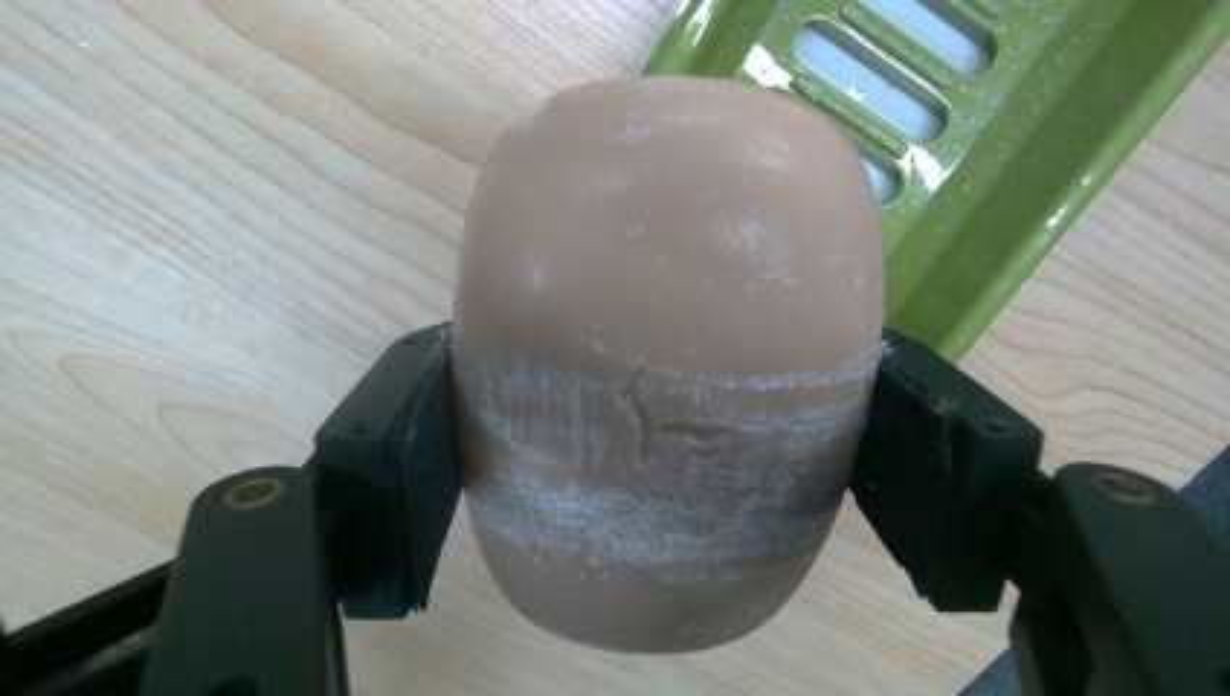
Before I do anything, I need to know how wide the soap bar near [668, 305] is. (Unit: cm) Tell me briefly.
Edge to edge, the soap bar near [668, 305] spans 5.4 cm.

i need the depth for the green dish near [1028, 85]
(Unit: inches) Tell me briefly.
In this image, the depth of the green dish near [1028, 85] is roughly 5.8 in.

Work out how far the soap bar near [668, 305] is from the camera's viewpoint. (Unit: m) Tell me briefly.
Looking through the camera, the soap bar near [668, 305] is about 0.069 m away.

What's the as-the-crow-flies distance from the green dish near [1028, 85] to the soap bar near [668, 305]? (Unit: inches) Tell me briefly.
The green dish near [1028, 85] and the soap bar near [668, 305] are 5.3 in apart.

